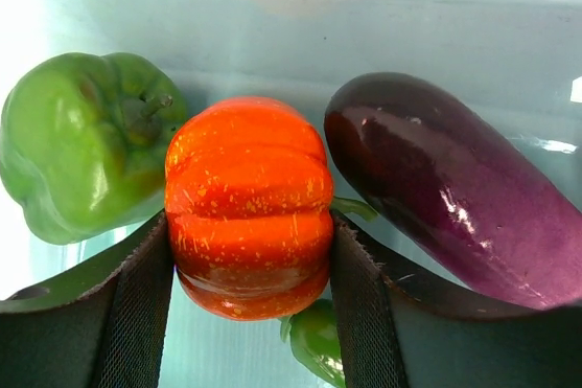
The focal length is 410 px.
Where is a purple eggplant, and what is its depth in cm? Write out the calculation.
Position in the image: (422, 158)
Opposite edges: (418, 243), (505, 139)
Apparent size = √((505 − 418)² + (243 − 139)²) = 136 px
True size ≈ 4.5 cm
Depth = focal length × true size ÷ apparent size = 410 × 4.5 ÷ 136 = 13.6 cm
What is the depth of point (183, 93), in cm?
21.6
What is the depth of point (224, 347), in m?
0.206
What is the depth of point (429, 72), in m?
0.172
